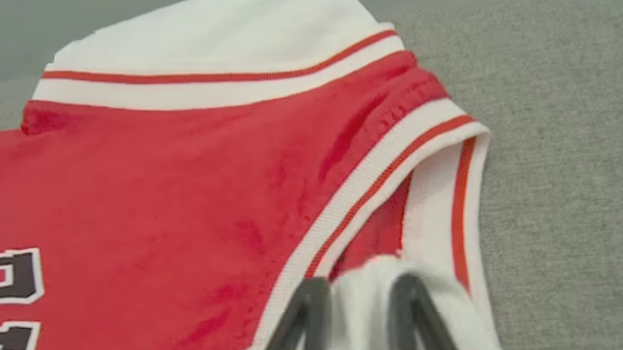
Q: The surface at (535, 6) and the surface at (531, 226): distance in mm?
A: 133 millimeters.
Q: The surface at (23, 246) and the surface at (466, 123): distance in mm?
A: 151 millimeters.
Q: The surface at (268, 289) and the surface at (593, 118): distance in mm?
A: 121 millimeters.
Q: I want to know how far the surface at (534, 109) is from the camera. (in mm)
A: 191 millimeters.
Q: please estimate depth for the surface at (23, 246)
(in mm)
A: 188 millimeters.
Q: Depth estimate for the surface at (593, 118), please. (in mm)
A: 181 millimeters.
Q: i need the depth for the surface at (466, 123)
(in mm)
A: 167 millimeters.
